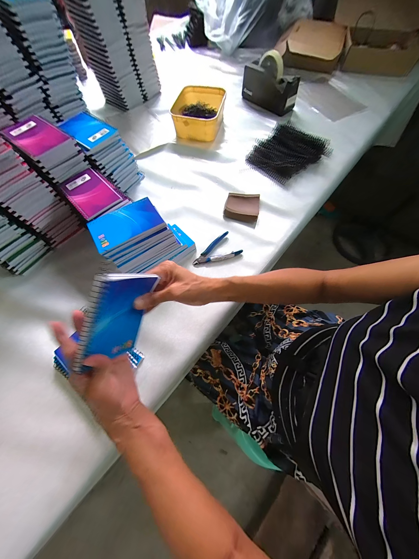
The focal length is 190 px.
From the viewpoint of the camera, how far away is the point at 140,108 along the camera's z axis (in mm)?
731

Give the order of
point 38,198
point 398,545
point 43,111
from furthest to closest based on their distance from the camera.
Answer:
point 43,111, point 38,198, point 398,545

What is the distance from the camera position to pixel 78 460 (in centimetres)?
30.2

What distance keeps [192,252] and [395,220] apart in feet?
5.733

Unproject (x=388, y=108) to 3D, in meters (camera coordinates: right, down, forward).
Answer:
(0.717, -0.684, 0.740)

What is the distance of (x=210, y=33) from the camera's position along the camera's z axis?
834 millimetres

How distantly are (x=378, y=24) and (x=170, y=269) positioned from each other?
149.3 centimetres

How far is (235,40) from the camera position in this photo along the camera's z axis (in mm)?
835

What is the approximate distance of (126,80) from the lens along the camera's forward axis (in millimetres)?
658

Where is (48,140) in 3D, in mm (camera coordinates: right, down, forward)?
(-319, -276, 368)

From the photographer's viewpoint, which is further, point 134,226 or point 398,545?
point 134,226

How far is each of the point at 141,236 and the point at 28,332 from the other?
30.6cm

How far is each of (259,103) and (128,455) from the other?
1.086m

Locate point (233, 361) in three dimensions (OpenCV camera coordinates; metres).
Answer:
(0.065, 0.224, 0.504)

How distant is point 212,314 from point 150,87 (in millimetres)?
933

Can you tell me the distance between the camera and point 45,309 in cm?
39.6

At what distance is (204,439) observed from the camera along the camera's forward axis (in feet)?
3.272

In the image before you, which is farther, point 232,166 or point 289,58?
point 289,58

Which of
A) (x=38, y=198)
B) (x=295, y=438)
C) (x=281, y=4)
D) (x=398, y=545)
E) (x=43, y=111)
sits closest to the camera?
(x=398, y=545)

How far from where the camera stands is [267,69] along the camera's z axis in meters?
0.634

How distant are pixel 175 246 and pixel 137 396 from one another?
28.2 cm

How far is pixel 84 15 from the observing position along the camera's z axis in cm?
52.8

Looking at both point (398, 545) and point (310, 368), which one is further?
point (310, 368)
